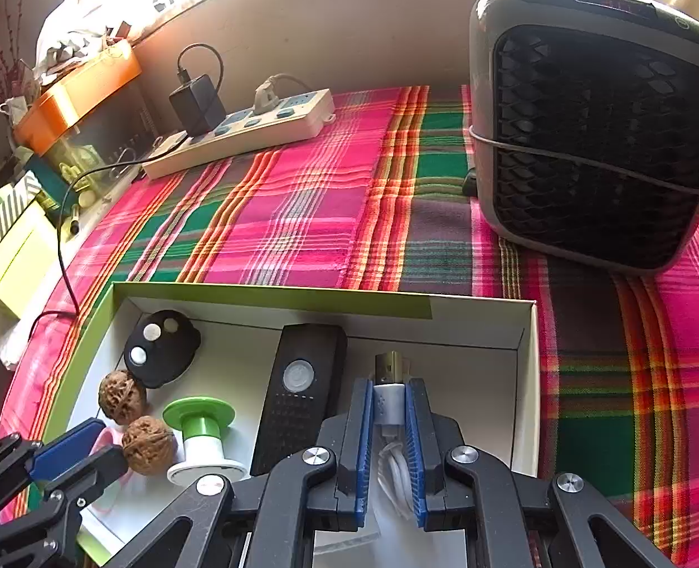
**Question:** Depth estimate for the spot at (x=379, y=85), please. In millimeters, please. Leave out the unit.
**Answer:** 391

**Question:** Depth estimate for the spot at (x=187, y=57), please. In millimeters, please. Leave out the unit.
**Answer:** 411

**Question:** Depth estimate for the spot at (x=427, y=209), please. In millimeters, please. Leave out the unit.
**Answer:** 200

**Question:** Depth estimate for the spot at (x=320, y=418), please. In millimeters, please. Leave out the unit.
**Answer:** 113

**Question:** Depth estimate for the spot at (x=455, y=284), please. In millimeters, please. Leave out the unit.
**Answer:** 160

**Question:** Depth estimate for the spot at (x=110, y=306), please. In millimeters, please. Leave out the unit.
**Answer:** 186

